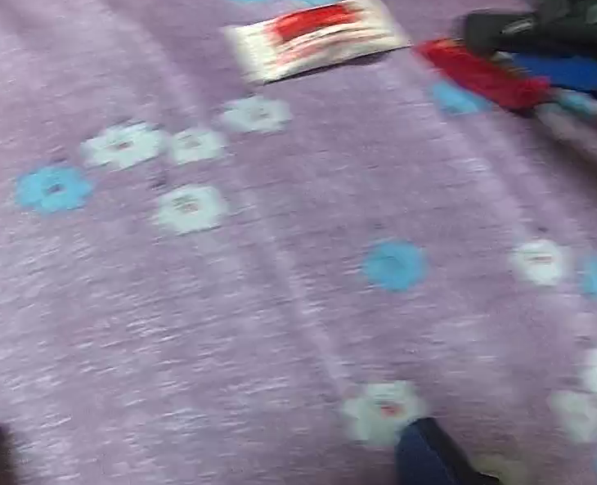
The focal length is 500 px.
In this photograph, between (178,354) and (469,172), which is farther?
(469,172)

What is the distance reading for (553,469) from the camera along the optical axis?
0.402 feet

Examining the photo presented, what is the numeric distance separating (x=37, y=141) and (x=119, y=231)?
0.173ft

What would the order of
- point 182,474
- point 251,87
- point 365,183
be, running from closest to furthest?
point 182,474 < point 365,183 < point 251,87

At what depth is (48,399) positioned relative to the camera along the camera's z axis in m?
0.109

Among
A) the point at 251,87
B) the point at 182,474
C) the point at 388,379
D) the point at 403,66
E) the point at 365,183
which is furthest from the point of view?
the point at 403,66

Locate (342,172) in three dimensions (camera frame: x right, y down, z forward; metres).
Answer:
(0.016, -0.024, 0.174)

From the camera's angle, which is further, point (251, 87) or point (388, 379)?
point (251, 87)

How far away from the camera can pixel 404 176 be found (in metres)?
0.179

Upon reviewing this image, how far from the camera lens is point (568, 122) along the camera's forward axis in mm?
235

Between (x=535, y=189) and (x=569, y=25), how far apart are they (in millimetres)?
70

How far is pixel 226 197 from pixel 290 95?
6.1cm

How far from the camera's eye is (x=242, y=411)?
11.8cm

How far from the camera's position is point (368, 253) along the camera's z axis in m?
0.155

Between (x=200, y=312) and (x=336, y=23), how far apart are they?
0.473 feet

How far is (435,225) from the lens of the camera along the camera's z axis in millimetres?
168

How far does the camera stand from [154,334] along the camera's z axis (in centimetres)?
12.5

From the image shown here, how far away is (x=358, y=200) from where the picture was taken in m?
0.167

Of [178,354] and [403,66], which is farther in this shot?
[403,66]

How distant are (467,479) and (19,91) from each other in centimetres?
19.7

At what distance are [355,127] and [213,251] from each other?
0.262ft

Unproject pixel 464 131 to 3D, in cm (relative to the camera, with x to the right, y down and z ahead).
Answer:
(7.1, -4.7, 20.2)

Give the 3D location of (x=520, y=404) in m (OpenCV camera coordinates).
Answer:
(0.067, 0.045, 0.133)
